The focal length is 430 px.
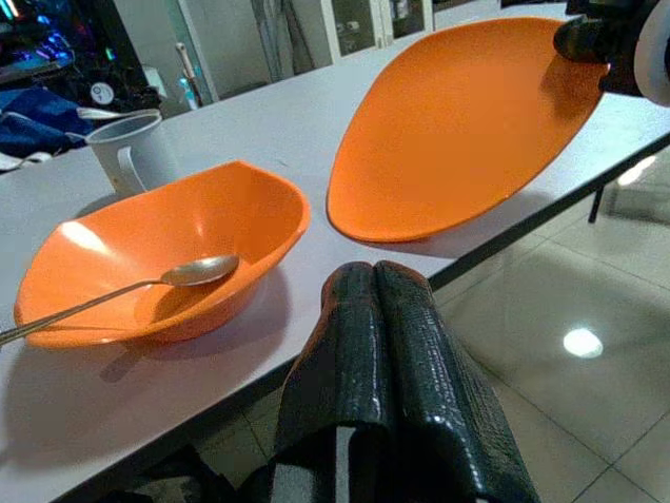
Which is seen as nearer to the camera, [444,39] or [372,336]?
[372,336]

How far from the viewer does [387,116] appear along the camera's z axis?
40.6 cm

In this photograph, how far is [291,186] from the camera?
30.7 cm

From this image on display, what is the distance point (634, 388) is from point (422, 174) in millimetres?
865

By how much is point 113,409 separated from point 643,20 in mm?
348

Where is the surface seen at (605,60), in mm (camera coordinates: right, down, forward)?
(157, -110, 248)

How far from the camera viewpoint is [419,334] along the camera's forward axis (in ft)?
0.219

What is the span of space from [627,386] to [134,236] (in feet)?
3.310

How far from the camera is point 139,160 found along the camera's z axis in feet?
1.443

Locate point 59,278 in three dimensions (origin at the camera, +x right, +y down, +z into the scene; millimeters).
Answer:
(-177, 18, 279)

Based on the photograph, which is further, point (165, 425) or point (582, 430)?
point (582, 430)

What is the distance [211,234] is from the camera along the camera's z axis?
341 mm

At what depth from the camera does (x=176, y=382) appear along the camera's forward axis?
246 millimetres

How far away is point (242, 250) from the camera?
1.090ft

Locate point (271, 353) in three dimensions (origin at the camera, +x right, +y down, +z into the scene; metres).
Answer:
(-0.037, 0.059, 0.251)

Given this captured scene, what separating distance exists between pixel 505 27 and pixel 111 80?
3.169 feet

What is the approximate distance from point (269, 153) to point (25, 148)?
580 millimetres

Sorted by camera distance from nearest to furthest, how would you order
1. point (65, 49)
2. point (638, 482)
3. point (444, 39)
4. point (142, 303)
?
point (142, 303), point (444, 39), point (638, 482), point (65, 49)

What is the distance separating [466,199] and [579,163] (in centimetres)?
14.3

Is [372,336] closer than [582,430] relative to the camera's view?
Yes

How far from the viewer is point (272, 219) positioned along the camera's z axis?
31.6 centimetres

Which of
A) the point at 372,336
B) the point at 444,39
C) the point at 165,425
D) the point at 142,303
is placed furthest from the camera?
the point at 444,39

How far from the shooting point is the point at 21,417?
246mm
